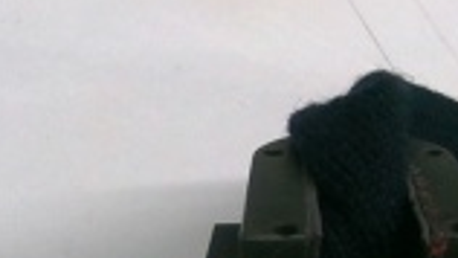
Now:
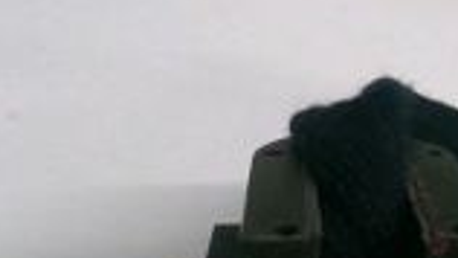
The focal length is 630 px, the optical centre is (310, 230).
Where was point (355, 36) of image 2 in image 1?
[33, 58]
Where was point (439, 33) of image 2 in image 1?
[160, 47]
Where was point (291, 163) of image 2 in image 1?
on the gripper
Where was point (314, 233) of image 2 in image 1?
on the gripper
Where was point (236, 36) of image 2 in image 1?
out of view
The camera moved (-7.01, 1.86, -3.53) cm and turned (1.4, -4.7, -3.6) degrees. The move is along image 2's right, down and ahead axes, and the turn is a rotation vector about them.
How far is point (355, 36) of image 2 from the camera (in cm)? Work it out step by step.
Match in image 1: (33, 58)
Lens distortion: small
With the camera's turn undone = (33, 58) rotated by (-1.4, 4.7, 3.6) degrees = (104, 65)
Parallax in x = 104 − 355 = -251 px
Pixels from centre = 104 − 310 = -206 px
Depth = (focal length × move right − pixels from centre × move ahead) / parallax = (630 × (-7.01) − (-206) × (-3.53)) / (-251) = (-4416.3 − 727.18) / (-251) = -5143.48 / (-251) = 20.5 cm
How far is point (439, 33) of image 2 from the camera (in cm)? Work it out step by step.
Match in image 1: (160, 47)
Lens distortion: small
With the camera's turn undone = (160, 47) rotated by (-1.4, 4.7, 3.6) degrees = (225, 59)
Parallax in x = 225 − 439 = -214 px
Pixels from centre = 225 − 310 = -85 px
Depth = (focal length × move right − pixels from centre × move ahead) / parallax = (630 × (-7.01) − (-85) × (-3.53)) / (-214) = (-4416.3 − 300.05) / (-214) = -4716.35 / (-214) = 22.0 cm
